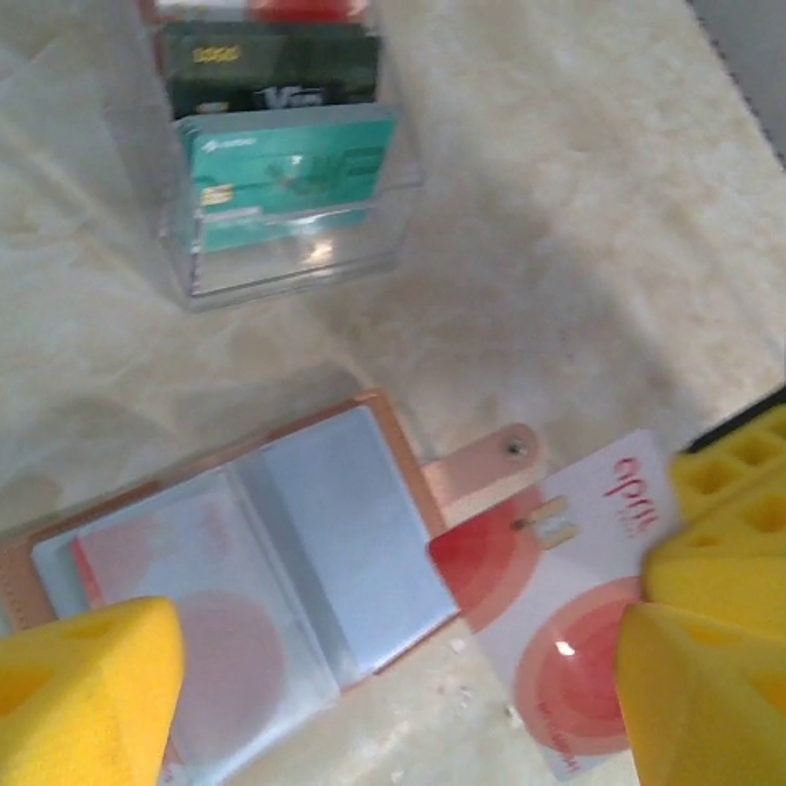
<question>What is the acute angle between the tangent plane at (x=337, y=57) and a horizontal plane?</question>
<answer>31°.</answer>
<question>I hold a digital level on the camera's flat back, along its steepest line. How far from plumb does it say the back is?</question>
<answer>58°.</answer>
